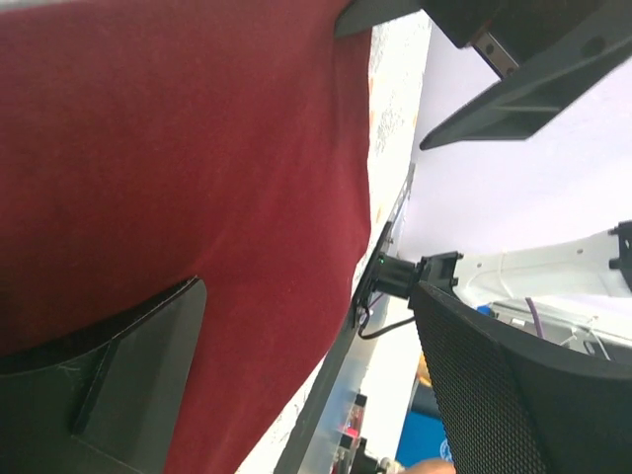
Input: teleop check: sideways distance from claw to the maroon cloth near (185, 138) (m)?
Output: Left: 0.039 metres
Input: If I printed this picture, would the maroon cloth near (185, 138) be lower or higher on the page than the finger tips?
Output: Higher
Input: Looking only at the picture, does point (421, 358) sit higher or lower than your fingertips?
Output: Lower
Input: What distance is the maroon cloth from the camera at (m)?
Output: Around 0.125 metres
